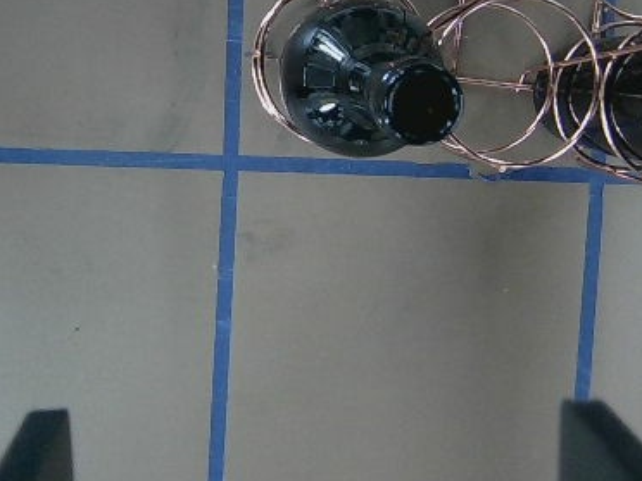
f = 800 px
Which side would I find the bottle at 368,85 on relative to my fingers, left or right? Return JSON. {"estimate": "right"}
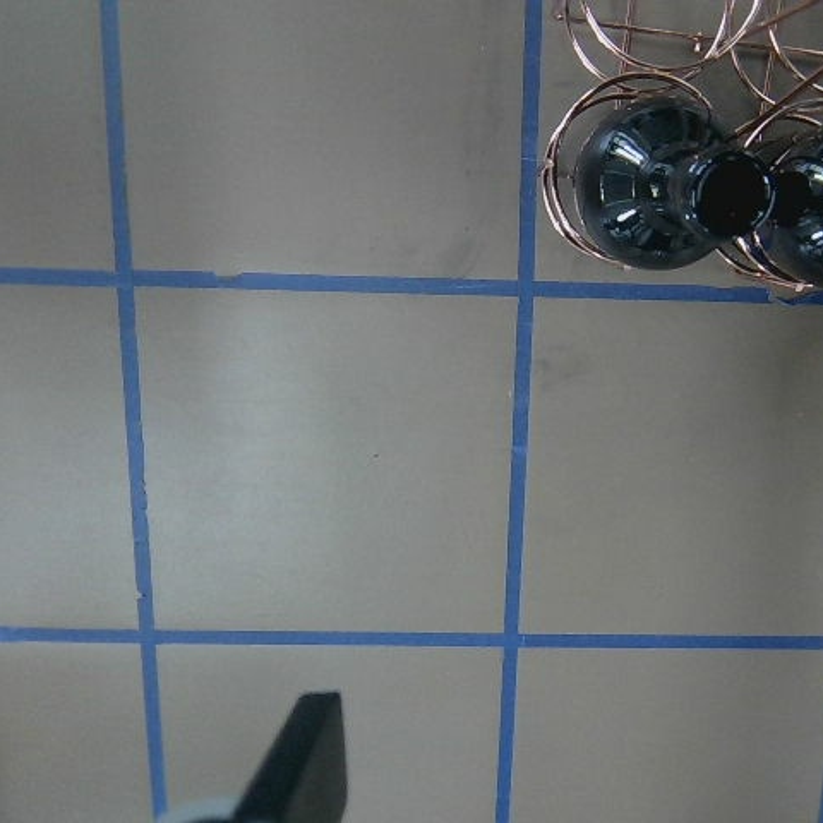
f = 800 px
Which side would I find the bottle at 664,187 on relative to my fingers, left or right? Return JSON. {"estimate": "right"}
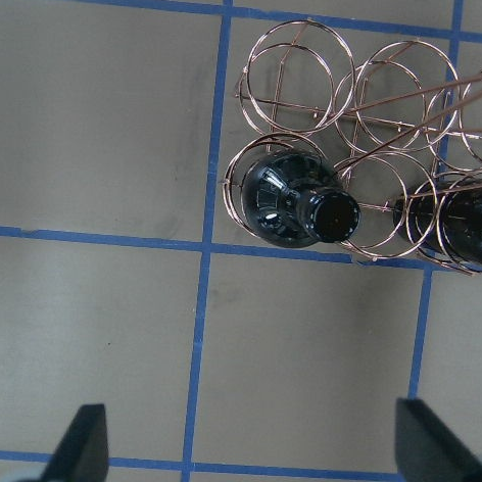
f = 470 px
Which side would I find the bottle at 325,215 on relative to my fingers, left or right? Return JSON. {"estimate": "right"}
